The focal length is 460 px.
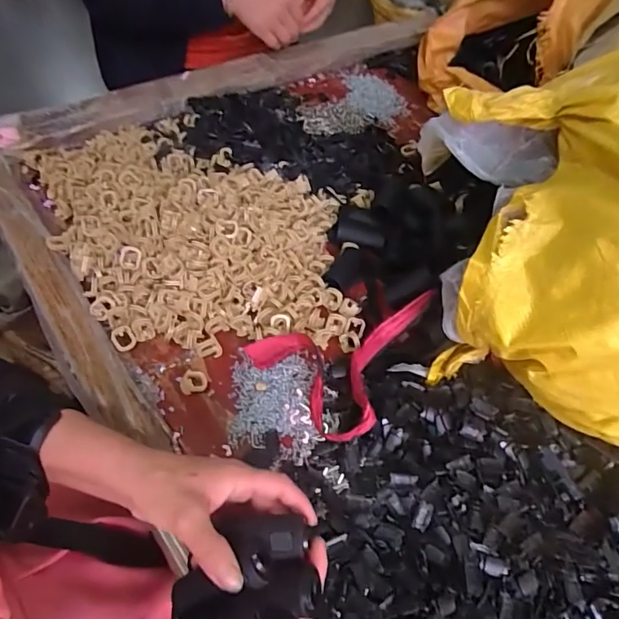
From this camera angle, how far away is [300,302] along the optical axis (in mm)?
532

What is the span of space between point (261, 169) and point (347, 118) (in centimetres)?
19.6

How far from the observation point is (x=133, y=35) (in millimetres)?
804

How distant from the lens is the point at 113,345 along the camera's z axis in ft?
1.574

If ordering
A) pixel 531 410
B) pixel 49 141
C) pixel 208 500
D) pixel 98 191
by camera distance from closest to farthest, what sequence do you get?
pixel 208 500, pixel 531 410, pixel 98 191, pixel 49 141

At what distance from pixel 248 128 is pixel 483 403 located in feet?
1.642

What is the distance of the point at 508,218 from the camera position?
37.9 centimetres

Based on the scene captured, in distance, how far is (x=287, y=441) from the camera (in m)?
0.450

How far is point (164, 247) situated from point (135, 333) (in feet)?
0.352

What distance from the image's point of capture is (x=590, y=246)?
328 millimetres

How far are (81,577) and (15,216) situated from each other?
1.359 feet

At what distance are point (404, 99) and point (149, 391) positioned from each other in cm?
66.1

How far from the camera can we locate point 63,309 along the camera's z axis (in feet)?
1.608

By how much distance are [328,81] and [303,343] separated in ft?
1.877

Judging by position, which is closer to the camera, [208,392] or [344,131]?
[208,392]

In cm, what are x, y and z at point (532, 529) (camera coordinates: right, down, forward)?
(18.6, 18.4, 38.2)

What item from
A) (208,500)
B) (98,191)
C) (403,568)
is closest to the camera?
(208,500)

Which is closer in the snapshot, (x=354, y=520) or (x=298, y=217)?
(x=354, y=520)

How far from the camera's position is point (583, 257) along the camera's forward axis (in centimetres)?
33.0

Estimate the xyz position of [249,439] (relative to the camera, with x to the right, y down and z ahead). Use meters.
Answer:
(-0.059, 0.127, 0.446)

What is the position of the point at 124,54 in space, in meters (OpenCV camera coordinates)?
(-0.344, -0.472, 0.856)

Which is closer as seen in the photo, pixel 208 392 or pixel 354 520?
pixel 354 520

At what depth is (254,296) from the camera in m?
0.513
